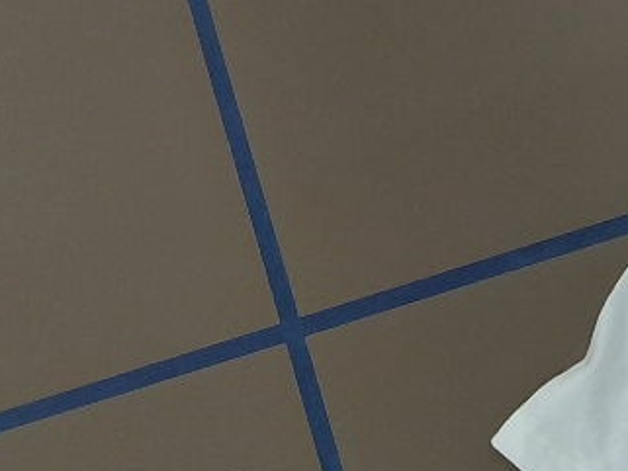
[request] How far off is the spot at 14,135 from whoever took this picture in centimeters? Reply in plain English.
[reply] From the lens, the spot at 14,135 is about 50.5 cm away.
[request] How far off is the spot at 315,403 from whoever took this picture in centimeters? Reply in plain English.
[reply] From the lens, the spot at 315,403 is about 45.3 cm away.
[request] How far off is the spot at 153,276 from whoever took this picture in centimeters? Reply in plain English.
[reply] From the lens, the spot at 153,276 is about 47.8 cm away.
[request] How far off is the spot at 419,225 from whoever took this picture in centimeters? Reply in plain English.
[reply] From the lens, the spot at 419,225 is about 45.8 cm away.
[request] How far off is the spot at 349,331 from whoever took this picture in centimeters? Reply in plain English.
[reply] From the lens, the spot at 349,331 is about 45.6 cm away.
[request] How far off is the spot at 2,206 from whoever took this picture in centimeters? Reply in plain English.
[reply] From the lens, the spot at 2,206 is about 49.9 cm away.
